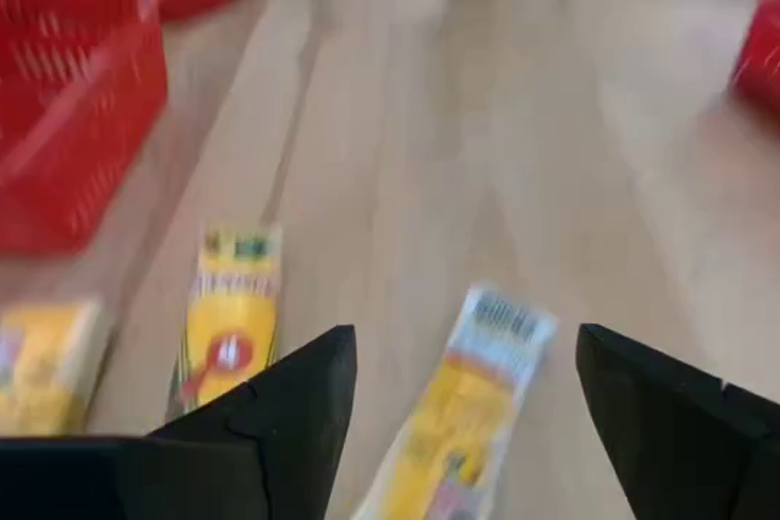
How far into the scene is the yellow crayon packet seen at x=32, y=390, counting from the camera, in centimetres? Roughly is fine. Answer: 14
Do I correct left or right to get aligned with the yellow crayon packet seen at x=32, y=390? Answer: left
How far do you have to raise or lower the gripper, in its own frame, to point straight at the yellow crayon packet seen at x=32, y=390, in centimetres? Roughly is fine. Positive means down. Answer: 3
